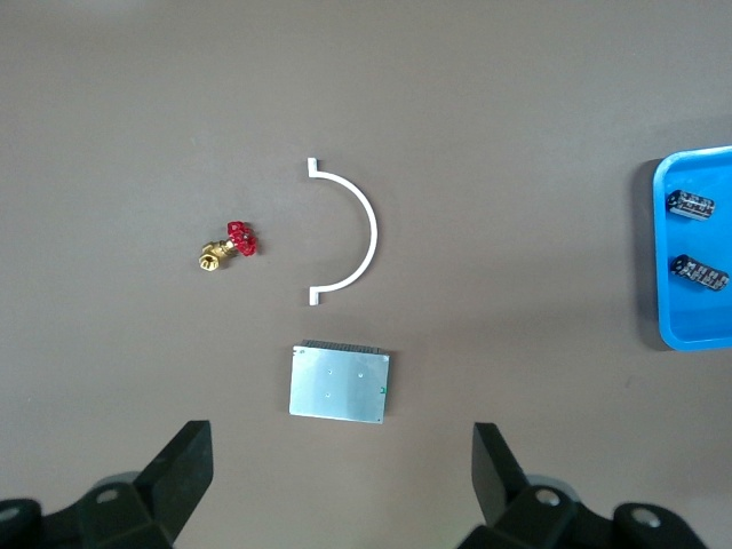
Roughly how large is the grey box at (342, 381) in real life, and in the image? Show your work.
Real size ≈ 13.1 cm
Edges: (291, 376), (387, 386)
Size in pixels = √((387 − 291)² + (386 − 376)²) = 97 px
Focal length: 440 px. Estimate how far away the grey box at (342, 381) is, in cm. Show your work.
Depth = focal length × real size ÷ size in pixels = 440 × 13.1 ÷ 97 = 59.4 cm
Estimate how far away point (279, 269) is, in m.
0.626
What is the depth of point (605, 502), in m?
0.653
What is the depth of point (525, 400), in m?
0.638
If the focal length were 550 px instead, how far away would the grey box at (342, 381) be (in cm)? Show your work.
Depth = focal length × real size ÷ size in pixels = 550 × 13.1 ÷ 97 = 74.3 cm
